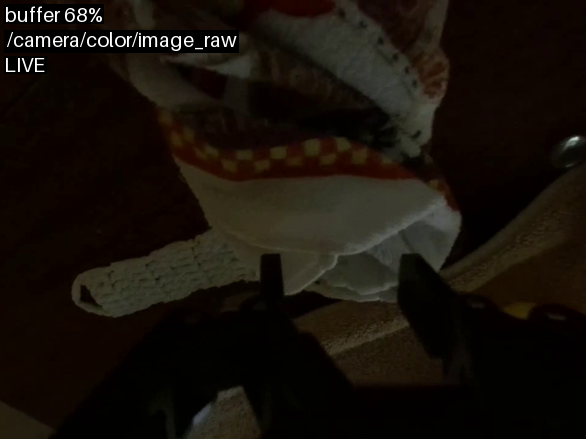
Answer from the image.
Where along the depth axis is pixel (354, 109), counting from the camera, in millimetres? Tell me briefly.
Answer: Approximately 185 millimeters.
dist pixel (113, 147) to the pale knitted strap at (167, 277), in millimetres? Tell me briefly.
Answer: Best guess: 96 millimeters.
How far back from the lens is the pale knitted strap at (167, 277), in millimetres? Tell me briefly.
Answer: About 290 millimeters from the camera.
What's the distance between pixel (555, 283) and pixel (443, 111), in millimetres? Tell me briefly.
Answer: The distance is about 137 millimeters.
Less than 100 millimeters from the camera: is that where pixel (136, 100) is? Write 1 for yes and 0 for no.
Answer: 0
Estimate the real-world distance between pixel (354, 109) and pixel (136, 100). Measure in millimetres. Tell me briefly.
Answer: I'd say 109 millimeters.
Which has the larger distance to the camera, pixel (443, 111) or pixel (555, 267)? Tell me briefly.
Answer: Pixel (555, 267) is further.
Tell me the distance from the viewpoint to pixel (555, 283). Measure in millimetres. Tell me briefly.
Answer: I'd say 283 millimeters.
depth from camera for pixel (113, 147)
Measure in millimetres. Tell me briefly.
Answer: Depth: 235 millimeters.
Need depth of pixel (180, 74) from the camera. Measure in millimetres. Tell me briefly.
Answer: Pixel (180, 74) sits about 160 millimeters away.
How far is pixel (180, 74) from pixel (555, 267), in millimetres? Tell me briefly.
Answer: About 242 millimeters, straight-line.
